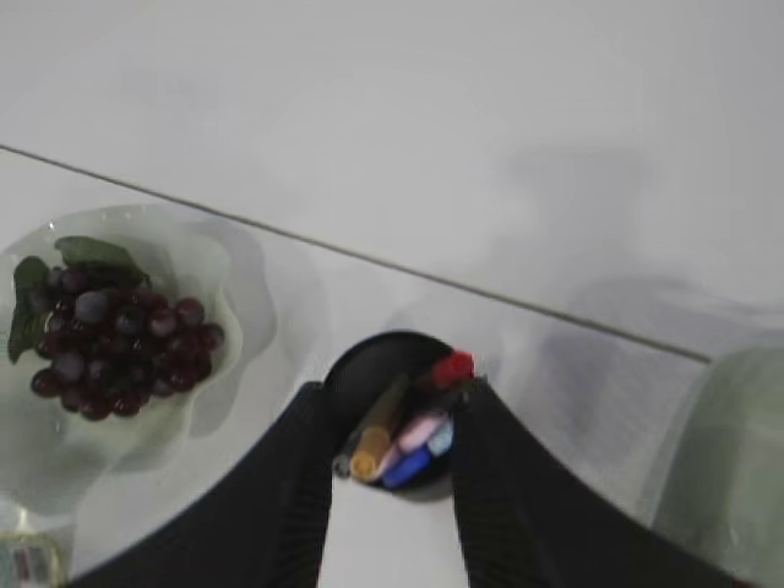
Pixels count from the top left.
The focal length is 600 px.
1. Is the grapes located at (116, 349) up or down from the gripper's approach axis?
Down.
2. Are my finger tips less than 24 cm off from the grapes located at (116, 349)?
No.
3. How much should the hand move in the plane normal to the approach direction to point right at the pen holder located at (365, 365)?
Left by 1.0 cm, down by 10.5 cm.
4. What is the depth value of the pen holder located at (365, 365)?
32.0 cm.
